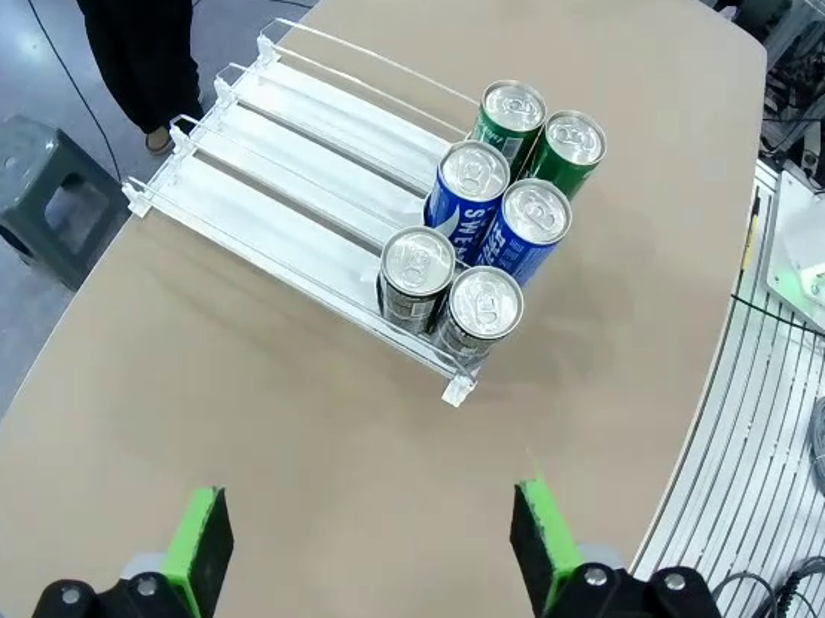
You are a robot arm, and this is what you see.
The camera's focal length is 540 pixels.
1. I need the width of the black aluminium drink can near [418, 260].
Side to side, the width of the black aluminium drink can near [418, 260] is about 4.8 centimeters.
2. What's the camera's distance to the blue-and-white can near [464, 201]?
The distance from the camera to the blue-and-white can near [464, 201] comes out to 36.3 centimeters.
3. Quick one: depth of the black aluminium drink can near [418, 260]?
The distance from the camera to the black aluminium drink can near [418, 260] comes out to 36.5 centimeters.
